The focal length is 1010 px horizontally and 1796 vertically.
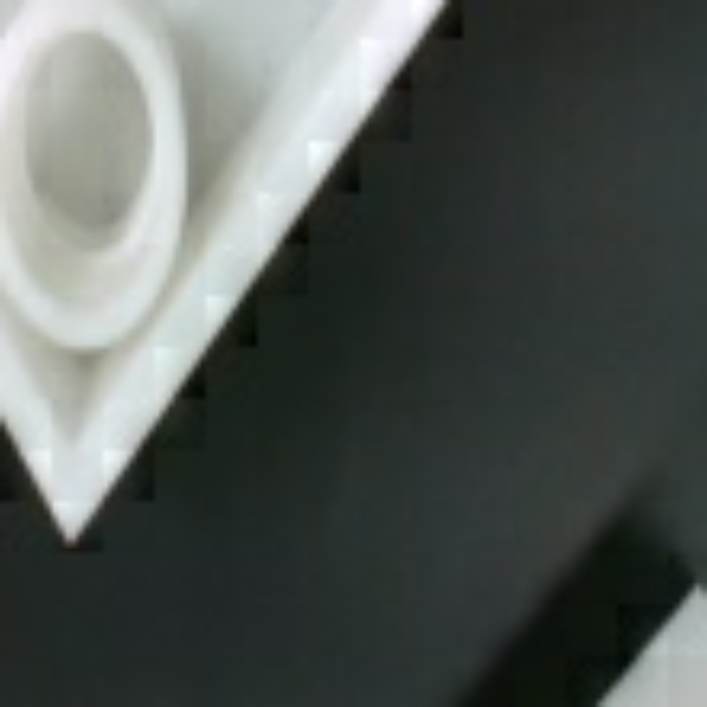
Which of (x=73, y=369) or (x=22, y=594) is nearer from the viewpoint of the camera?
(x=73, y=369)

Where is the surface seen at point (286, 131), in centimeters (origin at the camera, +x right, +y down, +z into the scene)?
(-1.1, -2.1, 16.6)

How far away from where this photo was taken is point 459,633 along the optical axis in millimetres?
208

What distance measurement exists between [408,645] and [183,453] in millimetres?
51

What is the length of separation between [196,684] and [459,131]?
79mm

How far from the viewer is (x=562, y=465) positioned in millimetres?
206

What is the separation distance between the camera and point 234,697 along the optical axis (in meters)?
0.203

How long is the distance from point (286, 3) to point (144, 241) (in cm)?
3.7

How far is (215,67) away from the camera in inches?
7.09

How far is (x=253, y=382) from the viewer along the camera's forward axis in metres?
0.192

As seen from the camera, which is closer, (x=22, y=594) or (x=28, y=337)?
(x=28, y=337)

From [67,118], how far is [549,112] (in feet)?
0.289

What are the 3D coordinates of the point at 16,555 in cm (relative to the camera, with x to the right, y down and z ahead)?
(-6.5, 2.2, 19.0)

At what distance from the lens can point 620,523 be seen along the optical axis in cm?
21.0

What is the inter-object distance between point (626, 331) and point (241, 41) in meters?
0.080

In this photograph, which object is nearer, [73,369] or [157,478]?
[73,369]

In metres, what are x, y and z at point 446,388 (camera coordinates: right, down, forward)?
(0.018, 0.004, 0.199)

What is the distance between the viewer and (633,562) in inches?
8.33

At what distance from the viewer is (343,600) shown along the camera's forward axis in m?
0.203

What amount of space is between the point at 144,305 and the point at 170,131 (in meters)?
0.016

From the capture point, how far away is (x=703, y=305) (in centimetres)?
20.5
